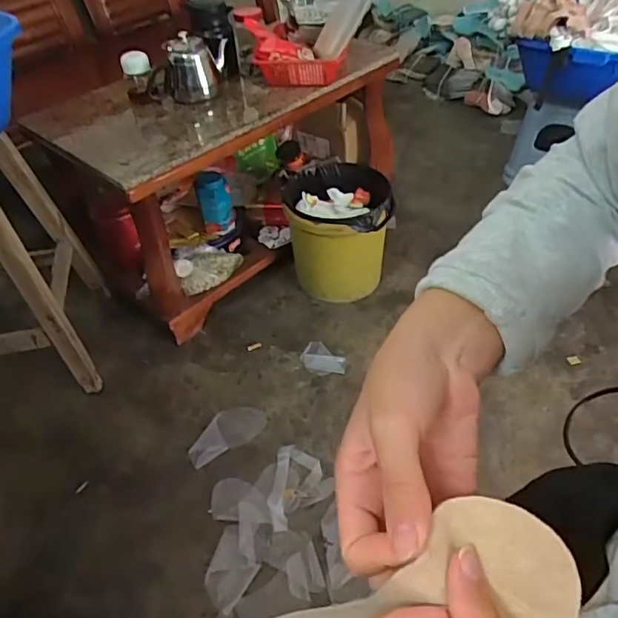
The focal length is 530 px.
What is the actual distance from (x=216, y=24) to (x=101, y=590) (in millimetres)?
1314

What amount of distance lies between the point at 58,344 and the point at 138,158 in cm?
42.8

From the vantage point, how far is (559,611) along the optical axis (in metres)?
0.225

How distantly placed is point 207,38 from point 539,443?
1.202 meters

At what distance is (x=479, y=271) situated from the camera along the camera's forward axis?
0.302 metres

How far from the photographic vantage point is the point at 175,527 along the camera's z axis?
97.9cm

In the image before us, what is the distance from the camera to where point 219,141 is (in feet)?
3.770

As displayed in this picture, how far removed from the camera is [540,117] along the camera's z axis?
4.608 feet

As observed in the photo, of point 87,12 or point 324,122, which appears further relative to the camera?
point 87,12

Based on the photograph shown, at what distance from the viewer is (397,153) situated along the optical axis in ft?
5.615

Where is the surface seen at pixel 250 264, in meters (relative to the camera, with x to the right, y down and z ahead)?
(-0.150, -0.114, 1.371)

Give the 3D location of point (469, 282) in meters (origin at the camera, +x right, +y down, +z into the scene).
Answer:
(0.090, -0.015, 0.298)

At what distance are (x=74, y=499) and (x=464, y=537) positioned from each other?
97.3 cm

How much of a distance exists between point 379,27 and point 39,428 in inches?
82.04

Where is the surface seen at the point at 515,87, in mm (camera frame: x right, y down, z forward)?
(753, -810, 1935)

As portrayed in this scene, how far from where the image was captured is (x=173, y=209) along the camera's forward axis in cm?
140.7

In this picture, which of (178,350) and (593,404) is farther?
(178,350)

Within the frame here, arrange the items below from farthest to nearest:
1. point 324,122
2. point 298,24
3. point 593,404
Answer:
point 324,122 > point 298,24 > point 593,404

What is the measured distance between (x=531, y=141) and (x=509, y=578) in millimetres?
1499

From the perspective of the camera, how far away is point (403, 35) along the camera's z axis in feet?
7.346

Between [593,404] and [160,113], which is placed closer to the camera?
[593,404]

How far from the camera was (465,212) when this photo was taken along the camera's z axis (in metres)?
1.822

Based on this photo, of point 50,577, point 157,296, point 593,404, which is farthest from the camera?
point 157,296
